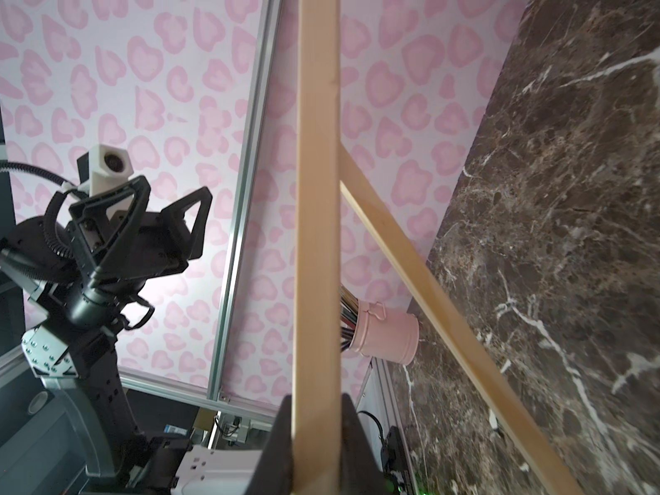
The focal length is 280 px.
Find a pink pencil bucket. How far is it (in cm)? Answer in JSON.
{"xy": [386, 331], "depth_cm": 49.2}
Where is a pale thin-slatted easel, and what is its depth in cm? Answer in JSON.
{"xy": [328, 168], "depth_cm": 8.0}
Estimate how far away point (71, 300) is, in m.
0.30
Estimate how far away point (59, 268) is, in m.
0.29
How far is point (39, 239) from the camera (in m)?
0.29
